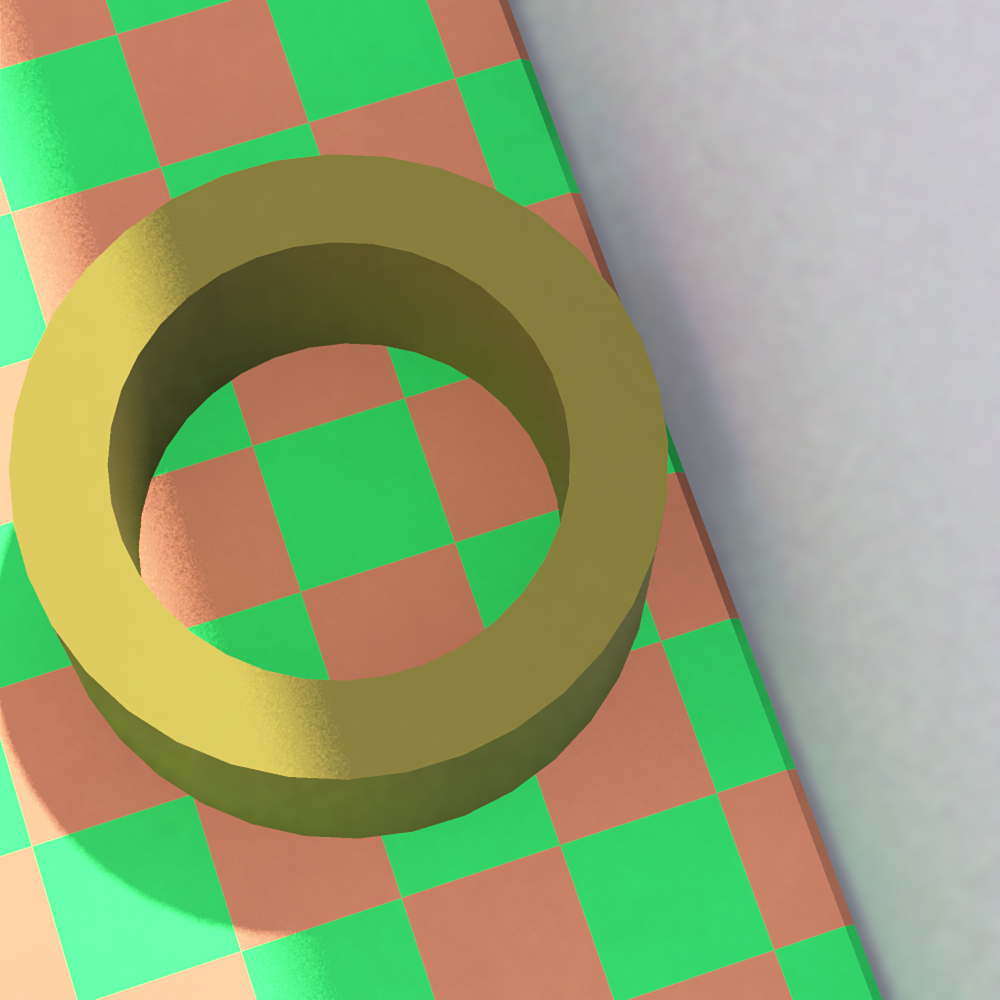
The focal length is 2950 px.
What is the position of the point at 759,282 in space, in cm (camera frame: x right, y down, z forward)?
(3.8, -3.2, 43.4)

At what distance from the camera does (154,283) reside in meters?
0.493

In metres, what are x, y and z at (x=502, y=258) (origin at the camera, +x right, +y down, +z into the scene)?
(0.000, -0.041, 0.495)

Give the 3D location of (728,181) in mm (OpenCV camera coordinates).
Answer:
(34, -47, 434)

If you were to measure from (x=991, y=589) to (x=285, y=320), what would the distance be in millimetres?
196

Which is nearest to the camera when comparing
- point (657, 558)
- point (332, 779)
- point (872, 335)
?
point (872, 335)

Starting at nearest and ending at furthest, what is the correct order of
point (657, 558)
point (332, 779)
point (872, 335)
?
point (872, 335)
point (332, 779)
point (657, 558)

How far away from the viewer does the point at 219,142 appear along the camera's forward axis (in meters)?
0.553

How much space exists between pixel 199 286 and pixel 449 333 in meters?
0.052

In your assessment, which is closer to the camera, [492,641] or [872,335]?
[872,335]

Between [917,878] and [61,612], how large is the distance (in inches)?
5.62

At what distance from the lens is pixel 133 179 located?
551mm

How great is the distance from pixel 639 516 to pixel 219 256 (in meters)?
0.083

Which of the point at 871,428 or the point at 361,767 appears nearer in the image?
the point at 871,428

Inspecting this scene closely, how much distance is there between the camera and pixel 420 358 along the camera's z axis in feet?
1.773

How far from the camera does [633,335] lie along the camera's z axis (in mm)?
491

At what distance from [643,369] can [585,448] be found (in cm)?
1.7

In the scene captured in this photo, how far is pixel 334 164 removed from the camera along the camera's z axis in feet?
1.640

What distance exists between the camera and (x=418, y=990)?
0.505m

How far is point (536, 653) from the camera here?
18.66 inches

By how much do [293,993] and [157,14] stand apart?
0.188 m

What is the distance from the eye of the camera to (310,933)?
1.667 feet

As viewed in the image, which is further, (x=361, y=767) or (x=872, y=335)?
(x=361, y=767)
